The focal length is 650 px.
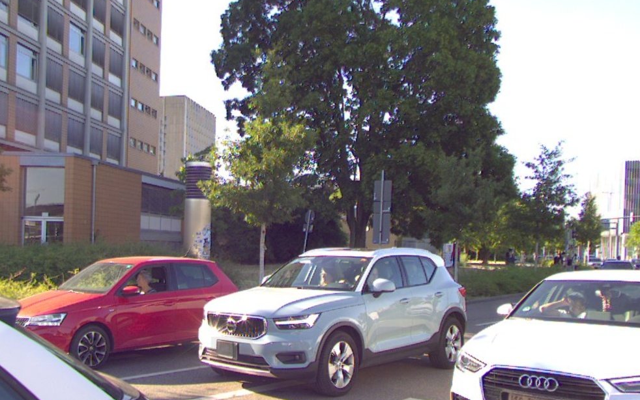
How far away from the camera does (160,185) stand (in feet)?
114

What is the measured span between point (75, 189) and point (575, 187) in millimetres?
23977

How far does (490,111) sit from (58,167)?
21859 millimetres

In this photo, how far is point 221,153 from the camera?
51.1 feet

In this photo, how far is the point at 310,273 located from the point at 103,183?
70.0 ft

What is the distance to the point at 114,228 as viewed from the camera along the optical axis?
96.1ft

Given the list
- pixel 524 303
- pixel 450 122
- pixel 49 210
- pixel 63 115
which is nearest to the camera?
pixel 524 303

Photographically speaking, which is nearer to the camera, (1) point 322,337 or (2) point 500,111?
(1) point 322,337

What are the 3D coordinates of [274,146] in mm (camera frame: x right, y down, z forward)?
(-1046, -1137, 14604)

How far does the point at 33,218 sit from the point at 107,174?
3932 millimetres

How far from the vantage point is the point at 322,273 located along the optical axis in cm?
933

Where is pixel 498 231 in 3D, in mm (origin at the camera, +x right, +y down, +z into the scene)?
(17657, 3212, 70091)

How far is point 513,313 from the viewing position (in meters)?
6.53

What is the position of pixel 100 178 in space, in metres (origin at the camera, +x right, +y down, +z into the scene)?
(-9.83, -0.96, 28.00)

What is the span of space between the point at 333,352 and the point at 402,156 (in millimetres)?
26860

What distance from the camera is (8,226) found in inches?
1018

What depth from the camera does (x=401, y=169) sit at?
33.5m

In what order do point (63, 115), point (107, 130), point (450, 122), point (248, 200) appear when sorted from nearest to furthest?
point (248, 200), point (450, 122), point (63, 115), point (107, 130)

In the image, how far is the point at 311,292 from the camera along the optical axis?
7400mm

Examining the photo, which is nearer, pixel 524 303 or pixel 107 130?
pixel 524 303

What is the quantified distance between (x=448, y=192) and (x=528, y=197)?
1269 centimetres

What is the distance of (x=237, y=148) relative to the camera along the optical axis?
1544 centimetres

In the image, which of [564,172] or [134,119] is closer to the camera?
[564,172]
